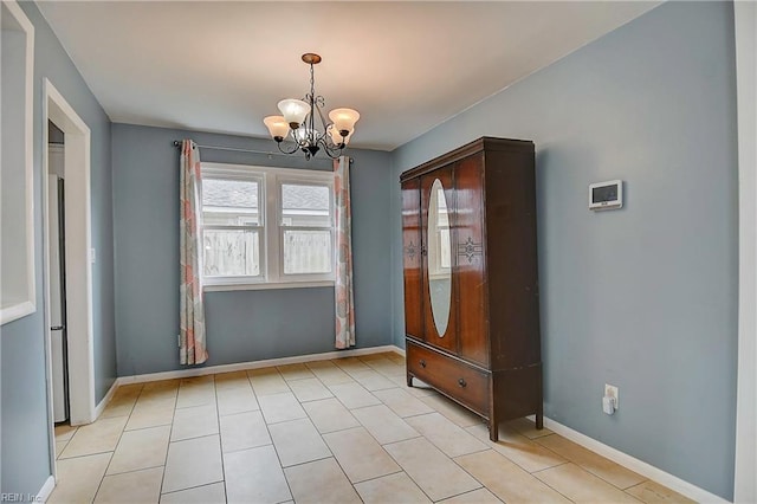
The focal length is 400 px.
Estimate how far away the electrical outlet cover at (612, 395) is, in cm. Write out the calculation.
Endpoints: (614, 385), (614, 409)
Physical size ≈ 13.9 cm
Apparent size = 409 - 385 = 24 px
Distance = focal length * physical size / apparent size = 400 * 13.9 / 24 = 231.7 cm
